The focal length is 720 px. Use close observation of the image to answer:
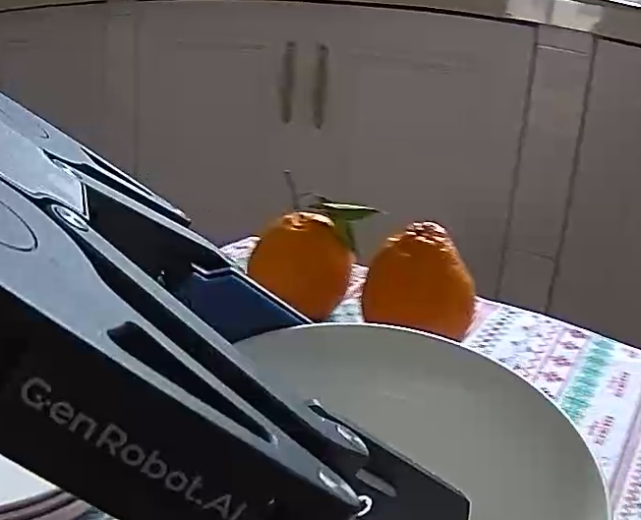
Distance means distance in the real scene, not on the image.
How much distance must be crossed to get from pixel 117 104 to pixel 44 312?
1441 millimetres

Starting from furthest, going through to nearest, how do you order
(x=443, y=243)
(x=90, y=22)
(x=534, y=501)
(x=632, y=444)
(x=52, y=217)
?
(x=90, y=22) → (x=443, y=243) → (x=632, y=444) → (x=534, y=501) → (x=52, y=217)

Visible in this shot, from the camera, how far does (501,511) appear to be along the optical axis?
0.167m

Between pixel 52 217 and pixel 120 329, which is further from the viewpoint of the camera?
pixel 52 217

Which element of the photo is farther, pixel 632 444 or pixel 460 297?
pixel 460 297

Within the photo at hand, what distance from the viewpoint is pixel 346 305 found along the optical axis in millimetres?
592

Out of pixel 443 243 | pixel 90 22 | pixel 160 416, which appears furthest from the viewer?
pixel 90 22

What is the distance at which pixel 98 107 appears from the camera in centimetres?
145.4

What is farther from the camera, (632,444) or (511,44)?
(511,44)

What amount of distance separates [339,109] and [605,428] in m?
0.865

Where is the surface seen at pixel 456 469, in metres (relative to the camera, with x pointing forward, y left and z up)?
(0.179, -0.035, -0.053)

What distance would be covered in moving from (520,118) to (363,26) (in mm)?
292

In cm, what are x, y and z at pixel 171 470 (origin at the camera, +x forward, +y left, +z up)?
(8.4, 1.8, -2.5)

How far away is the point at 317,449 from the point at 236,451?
27mm

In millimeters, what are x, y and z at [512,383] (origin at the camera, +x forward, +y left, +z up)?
(182, -49, -31)

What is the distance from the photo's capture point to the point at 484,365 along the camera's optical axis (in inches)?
7.32

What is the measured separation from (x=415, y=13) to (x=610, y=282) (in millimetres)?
518

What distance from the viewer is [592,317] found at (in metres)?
1.111

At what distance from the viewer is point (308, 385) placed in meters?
0.189

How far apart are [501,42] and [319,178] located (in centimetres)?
39.5

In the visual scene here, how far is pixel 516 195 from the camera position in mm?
1118

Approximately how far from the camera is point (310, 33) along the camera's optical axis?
119.8 cm

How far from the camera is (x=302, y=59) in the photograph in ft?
4.006
